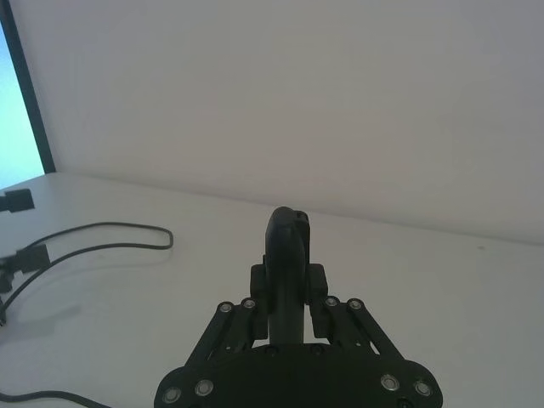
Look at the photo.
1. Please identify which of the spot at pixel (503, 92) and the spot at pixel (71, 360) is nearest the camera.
The nearer one is the spot at pixel (71, 360).
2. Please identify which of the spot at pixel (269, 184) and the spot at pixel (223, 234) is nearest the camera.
The nearer one is the spot at pixel (223, 234).
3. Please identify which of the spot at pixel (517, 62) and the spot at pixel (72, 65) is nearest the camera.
The nearer one is the spot at pixel (517, 62).
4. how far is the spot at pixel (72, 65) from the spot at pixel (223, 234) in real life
Somewhere around 447 mm.
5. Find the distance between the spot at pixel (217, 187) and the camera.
The spot at pixel (217, 187) sits about 644 mm away.
